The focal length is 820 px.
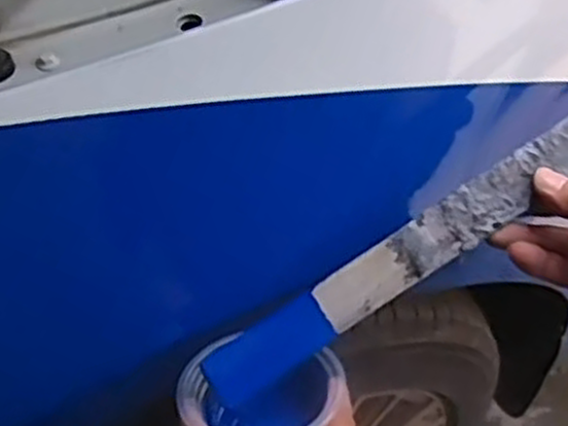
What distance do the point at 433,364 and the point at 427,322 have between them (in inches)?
2.15

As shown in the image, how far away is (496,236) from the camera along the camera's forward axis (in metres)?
0.479

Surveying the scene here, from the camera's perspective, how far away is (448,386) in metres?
0.816

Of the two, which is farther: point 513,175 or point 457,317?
point 457,317

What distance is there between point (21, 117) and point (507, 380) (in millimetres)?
869

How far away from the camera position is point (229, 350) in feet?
1.531

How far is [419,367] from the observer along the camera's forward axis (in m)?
0.756

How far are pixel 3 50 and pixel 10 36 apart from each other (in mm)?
23

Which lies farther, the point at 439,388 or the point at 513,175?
the point at 439,388

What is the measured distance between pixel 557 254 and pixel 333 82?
57.3cm

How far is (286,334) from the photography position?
470mm

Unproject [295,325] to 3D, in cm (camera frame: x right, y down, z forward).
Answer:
(0.7, 6.4, 47.0)

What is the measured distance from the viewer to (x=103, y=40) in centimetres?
48.7

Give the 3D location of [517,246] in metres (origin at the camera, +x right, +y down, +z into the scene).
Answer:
(0.137, 0.020, 0.477)

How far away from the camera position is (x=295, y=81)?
98.7 centimetres

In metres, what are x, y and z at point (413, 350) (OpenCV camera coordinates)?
(0.115, 0.122, 0.731)

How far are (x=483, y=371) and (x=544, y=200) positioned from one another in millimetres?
418

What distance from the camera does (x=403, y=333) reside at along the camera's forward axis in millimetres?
717

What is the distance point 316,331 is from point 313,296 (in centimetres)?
2.0

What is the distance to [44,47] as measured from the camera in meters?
0.479
